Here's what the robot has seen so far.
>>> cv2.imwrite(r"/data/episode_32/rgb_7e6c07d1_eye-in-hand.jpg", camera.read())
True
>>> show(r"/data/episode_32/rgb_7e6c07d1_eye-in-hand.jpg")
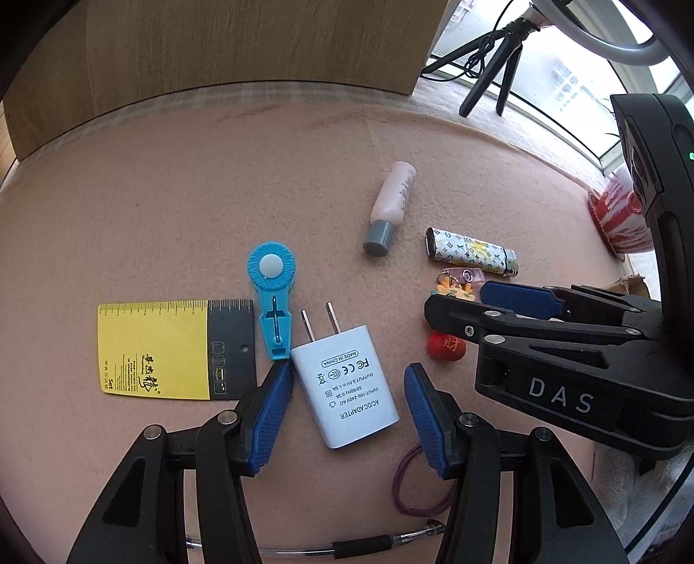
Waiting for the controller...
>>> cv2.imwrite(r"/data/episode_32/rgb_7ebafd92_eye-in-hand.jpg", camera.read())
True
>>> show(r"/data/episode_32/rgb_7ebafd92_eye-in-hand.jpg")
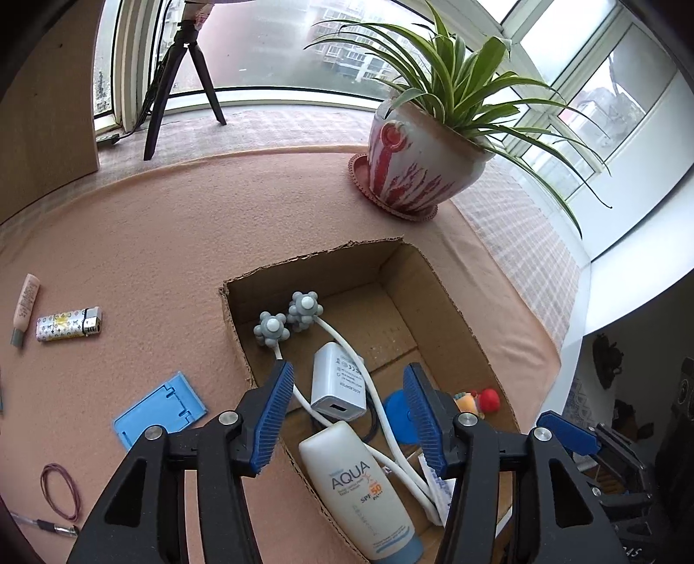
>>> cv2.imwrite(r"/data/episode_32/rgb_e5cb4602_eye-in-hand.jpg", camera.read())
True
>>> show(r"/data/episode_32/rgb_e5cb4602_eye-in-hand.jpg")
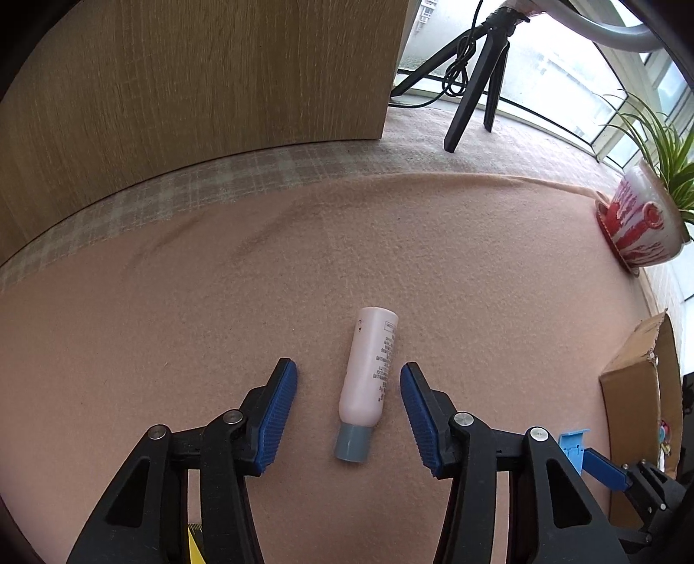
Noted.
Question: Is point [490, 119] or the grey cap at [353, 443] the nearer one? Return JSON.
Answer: {"answer": "grey cap at [353, 443]"}

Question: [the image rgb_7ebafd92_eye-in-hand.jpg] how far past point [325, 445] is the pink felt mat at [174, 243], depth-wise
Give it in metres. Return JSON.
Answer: {"answer_m": 0.075}

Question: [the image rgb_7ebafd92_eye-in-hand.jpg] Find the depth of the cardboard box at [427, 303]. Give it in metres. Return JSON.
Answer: {"answer_m": 0.229}

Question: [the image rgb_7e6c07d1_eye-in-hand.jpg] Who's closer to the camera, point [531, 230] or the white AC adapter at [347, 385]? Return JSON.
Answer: {"answer": "white AC adapter at [347, 385]"}

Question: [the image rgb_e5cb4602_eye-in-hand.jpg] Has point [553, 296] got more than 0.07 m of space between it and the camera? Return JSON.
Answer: {"answer": true}

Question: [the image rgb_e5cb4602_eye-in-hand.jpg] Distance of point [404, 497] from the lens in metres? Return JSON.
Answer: {"answer_m": 0.105}

